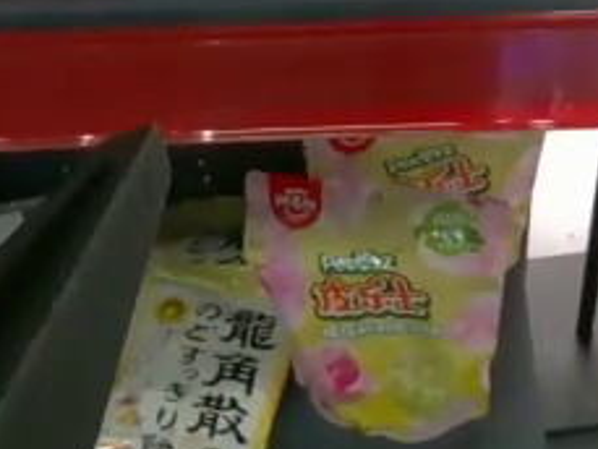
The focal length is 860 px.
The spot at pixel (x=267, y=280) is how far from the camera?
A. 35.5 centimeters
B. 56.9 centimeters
B
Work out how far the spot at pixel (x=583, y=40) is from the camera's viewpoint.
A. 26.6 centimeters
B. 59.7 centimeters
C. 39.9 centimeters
A
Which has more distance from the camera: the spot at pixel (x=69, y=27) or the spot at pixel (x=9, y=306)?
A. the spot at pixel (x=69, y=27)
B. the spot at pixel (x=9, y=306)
A
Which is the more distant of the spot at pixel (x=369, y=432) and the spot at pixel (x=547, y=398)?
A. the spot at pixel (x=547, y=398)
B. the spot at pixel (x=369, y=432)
A
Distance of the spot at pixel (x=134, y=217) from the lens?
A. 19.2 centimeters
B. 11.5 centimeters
B
